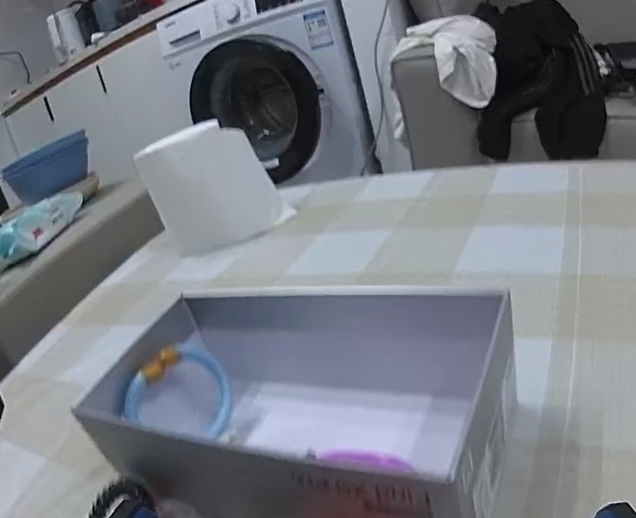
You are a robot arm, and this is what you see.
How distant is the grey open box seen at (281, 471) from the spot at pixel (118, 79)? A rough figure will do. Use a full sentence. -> Taking depth into account, the spot at pixel (118, 79) and the grey open box seen at (281, 471) are 1915 millimetres apart.
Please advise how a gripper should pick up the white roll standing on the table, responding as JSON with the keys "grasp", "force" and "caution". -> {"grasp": "Close the jaws around opposite sides of the roll, or pinch its rim if the jaws cannot span it", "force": "gentle", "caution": "Avoid crushing the soft roll or pulling its loose end so that it unwinds"}
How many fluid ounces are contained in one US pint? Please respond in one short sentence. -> One US pint contains 16 US fluid ounces.
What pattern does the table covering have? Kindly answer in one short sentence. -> The table covering has a checked pattern in beige and white.
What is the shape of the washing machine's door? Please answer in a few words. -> Round
